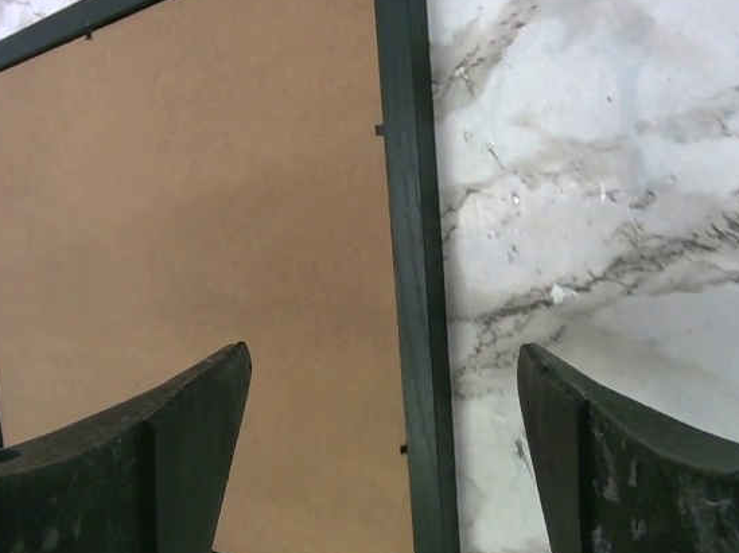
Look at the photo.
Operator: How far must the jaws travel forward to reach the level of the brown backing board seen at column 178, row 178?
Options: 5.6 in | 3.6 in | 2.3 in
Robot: 5.6 in
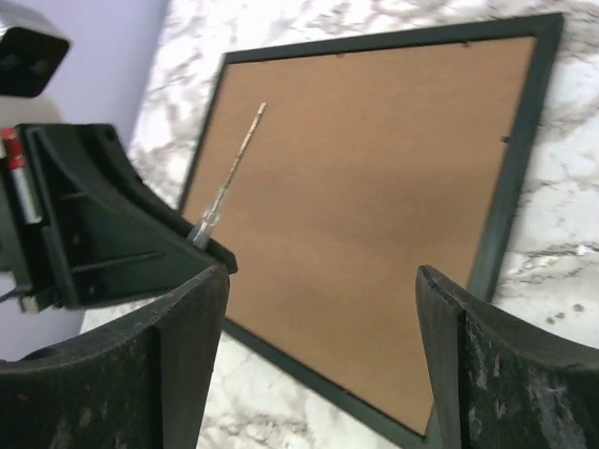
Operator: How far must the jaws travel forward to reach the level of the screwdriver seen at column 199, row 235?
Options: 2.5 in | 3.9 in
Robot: 2.5 in
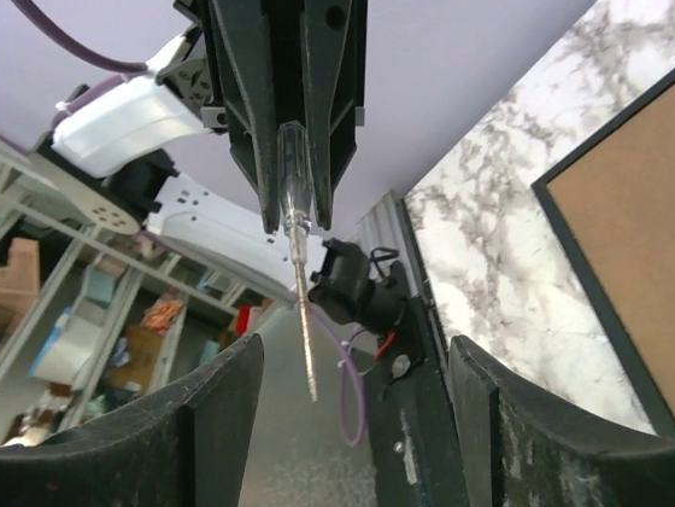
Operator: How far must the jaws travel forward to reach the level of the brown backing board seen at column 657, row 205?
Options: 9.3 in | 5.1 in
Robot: 9.3 in
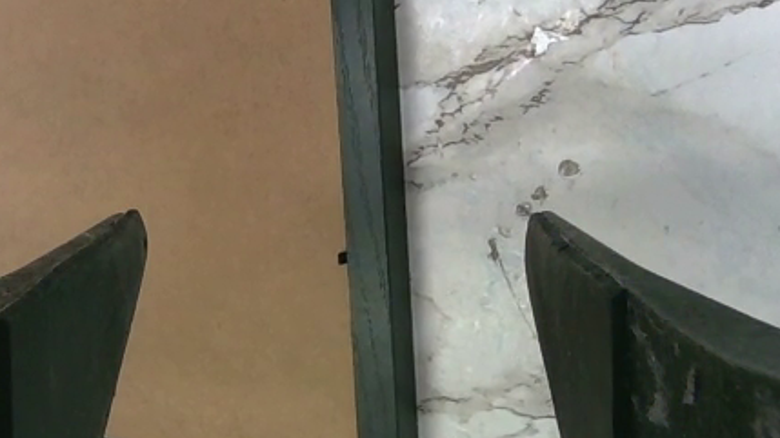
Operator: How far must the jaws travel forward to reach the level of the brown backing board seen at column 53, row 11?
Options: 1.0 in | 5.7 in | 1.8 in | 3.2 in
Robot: 5.7 in
